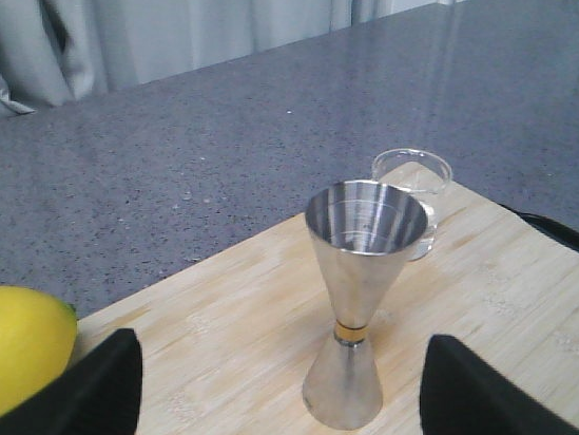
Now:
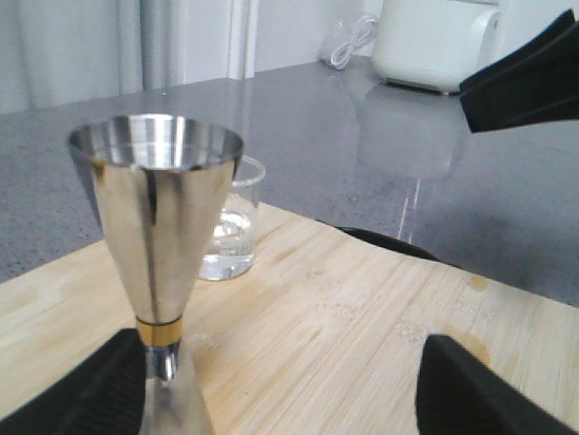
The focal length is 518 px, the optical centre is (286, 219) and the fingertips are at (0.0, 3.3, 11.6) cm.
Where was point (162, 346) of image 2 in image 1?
[352, 341]
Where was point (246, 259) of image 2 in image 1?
[427, 242]
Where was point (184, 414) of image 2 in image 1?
[362, 386]
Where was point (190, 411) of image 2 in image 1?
[366, 384]
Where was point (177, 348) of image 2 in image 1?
[362, 343]
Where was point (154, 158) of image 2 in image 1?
[358, 225]
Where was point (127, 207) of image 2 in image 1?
[338, 270]
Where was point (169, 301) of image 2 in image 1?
[359, 318]
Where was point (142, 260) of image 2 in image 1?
[345, 296]
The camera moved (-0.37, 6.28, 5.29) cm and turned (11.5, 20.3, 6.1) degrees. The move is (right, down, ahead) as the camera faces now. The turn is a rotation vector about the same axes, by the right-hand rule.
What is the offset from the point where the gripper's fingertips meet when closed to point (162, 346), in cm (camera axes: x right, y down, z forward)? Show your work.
Same point in image 1: (352, 341)
Lens distortion: small
Corrected for the turn = (352, 341) rotated by (-11.5, -20.3, -6.1) degrees = (184, 463)
Shift in y = 463 - 346 = 117 px
Pixels from centre = 463 - 219 = 244 px
Depth = (focal length * move down - pixels from centre * move ahead) / shift = (518 * 6.28 - 244 * 5.29) / 117 = (3253.04 - 1290.76) / 117 = 1962.28 / 117 = 16.8 cm
Right of the camera = (x - centre x) * depth / focal length = (162 - 286) * 16.8 / 518 = -4.0 cm
Down from the camera = (y - centre y) * depth / focal length = (346 - 219) * 16.8 / 518 = 4.1 cm
From the fingertips = (right, down, depth) - fingertips = (-4.0, 4.1, 16.8) - (0.0, 3.3, 11.6) = (-4.0, 0.8, 5.2) cm
Would closing now pinch that exact spot? no
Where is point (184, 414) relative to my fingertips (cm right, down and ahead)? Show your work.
Same point in image 1: (362, 386)
Lens distortion: small
Corrected for the turn = (362, 386) rotated by (-11.5, -20.3, -6.1) degrees = (200, 513)
Shift in y = 513 - 414 = 99 px
Pixels from centre = 513 - 219 = 294 px
Depth = (focal length * move down - pixels from centre * move ahead) / shift = (518 * 6.28 - 294 * 5.29) / 99 = (3253.04 - 1555.26) / 99 = 1697.78 / 99 = 17.1 cm
Right of the camera = (x - centre x) * depth / focal length = (184 - 286) * 17.1 / 518 = -3.4 cm
Down from the camera = (y - centre y) * depth / focal length = (414 - 219) * 17.1 / 518 = 6.4 cm
From the fingertips = (right, down, depth) - fingertips = (-3.4, 6.4, 17.1) - (0.0, 3.3, 11.6) = (-3.4, 3.1, 5.5) cm
Would closing now pinch that exact spot? no
